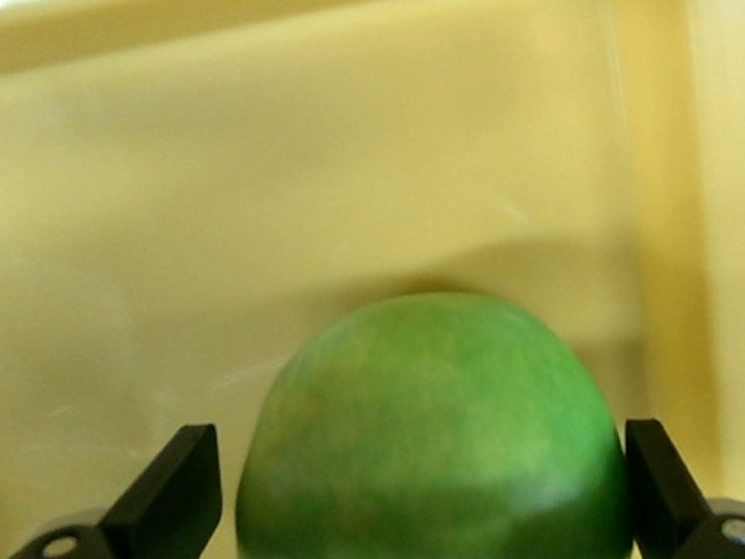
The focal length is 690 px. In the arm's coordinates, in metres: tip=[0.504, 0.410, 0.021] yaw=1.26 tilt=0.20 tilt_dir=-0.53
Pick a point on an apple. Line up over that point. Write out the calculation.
Apple: at (434, 465)
Spot straight below the gripper: (430, 385)
Offset right in the image ≈ 0.007 m
Offset up in the image ≈ 0.025 m (as if seen from straight overhead; perspective puts the point's pixel below the landing spot)
Image right, in the arm's axes = (cos(yaw), sin(yaw)) = (cos(1.26), sin(1.26)) = (0.306, 0.952)
Image up, in the arm's axes = (-sin(yaw), cos(yaw)) = (-0.952, 0.306)
Move = offset right * image right + offset up * image up = 0.007 * (0.306, 0.952) + 0.025 * (-0.952, 0.306) = (-0.022, 0.014) m
Goal = tip + move = (0.504, 0.410) + (-0.022, 0.014) = (0.482, 0.424) m
Length of the move = sqrt((-0.022)^2 + 0.014^2) = 0.026 m
Already lined up (within 0.02 m)? 0.026 >= 0.02, so no
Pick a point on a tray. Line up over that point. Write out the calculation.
Tray: at (201, 127)
Spot straight below the gripper: (430, 385)
Offset right in the image ≈ -0.052 m
Offset up in the image ≈ 0.070 m
Image right, in the arm's axes = (cos(yaw), sin(yaw)) = (cos(1.26), sin(1.26)) = (0.306, 0.952)
Image up, in the arm's axes = (-sin(yaw), cos(yaw)) = (-0.952, 0.306)
Move = offset right * image right + offset up * image up = -0.052 * (0.306, 0.952) + 0.070 * (-0.952, 0.306) = (-0.083, -0.028) m
Goal = tip + move = (0.504, 0.410) + (-0.083, -0.028) = (0.421, 0.382) m
Length of the move = sqrt((-0.083)^2 + (-0.028)^2) = 0.088 m
Already lined up (within 0.02 m)? 0.088 >= 0.02, so no
